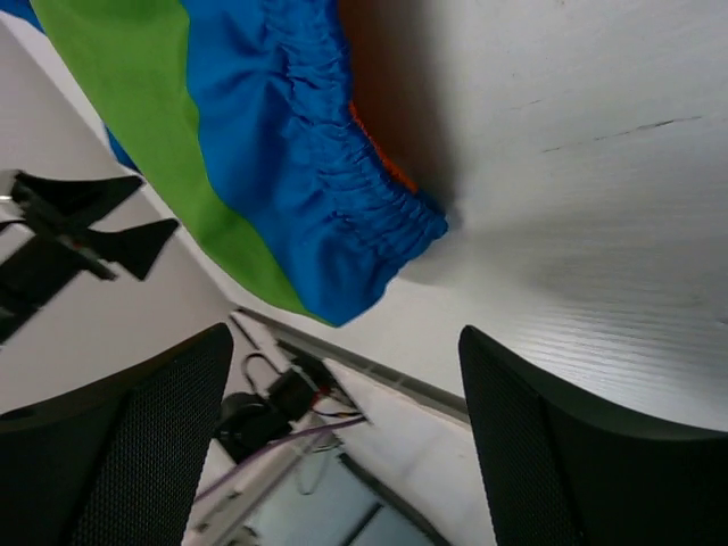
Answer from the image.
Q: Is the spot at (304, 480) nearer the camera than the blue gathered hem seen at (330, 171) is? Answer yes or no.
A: No.
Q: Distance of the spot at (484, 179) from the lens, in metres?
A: About 0.142 metres.
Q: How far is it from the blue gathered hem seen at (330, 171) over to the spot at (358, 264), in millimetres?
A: About 39 millimetres.
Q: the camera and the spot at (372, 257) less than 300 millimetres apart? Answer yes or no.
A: Yes.
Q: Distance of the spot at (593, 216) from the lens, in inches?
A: About 4.8 inches.
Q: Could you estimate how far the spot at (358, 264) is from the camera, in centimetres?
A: About 16.7 centimetres.
